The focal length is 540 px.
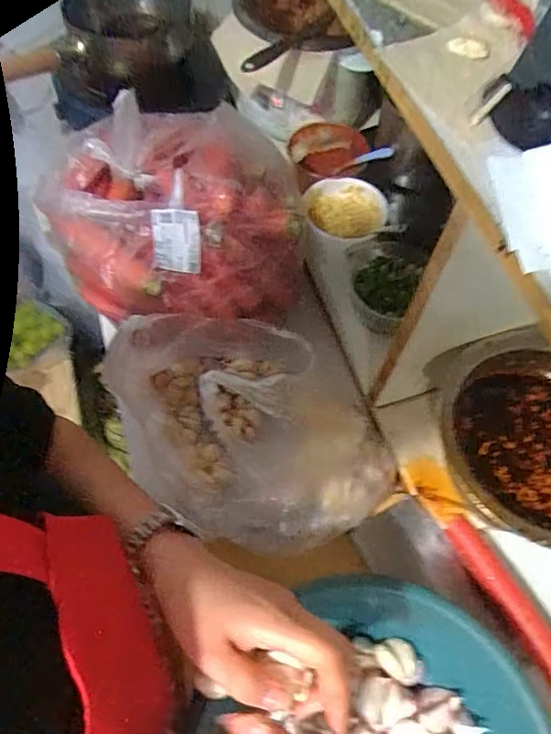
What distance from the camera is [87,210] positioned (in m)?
0.582

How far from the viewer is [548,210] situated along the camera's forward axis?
321 mm

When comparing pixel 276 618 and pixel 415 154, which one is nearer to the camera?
pixel 276 618

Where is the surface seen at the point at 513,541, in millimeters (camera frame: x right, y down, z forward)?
(247, 180, 562)

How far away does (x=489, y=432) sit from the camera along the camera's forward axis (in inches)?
21.77

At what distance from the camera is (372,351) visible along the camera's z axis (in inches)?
25.94

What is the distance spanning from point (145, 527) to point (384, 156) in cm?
57.0

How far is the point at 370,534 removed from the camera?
590 mm

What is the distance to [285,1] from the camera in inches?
27.92

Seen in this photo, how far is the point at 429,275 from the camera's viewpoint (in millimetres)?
416

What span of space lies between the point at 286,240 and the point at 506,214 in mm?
316

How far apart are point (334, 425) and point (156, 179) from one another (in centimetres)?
34.5

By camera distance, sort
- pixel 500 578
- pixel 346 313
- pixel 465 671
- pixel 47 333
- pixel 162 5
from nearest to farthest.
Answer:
pixel 465 671 < pixel 500 578 < pixel 346 313 < pixel 162 5 < pixel 47 333

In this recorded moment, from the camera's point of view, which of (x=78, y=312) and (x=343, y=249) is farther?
(x=78, y=312)

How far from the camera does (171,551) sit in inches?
14.79

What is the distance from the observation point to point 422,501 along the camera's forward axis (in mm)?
573

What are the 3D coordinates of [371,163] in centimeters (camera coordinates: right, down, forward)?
(13.1, -27.8, 74.1)

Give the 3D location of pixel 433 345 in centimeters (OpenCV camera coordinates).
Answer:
(15.7, -2.1, 54.1)

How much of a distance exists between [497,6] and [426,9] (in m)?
0.056

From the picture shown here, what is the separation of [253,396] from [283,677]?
0.203m

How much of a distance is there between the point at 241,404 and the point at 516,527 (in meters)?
0.295

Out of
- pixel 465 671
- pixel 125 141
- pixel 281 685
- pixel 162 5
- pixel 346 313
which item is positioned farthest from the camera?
pixel 162 5

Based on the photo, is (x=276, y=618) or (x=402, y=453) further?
(x=402, y=453)
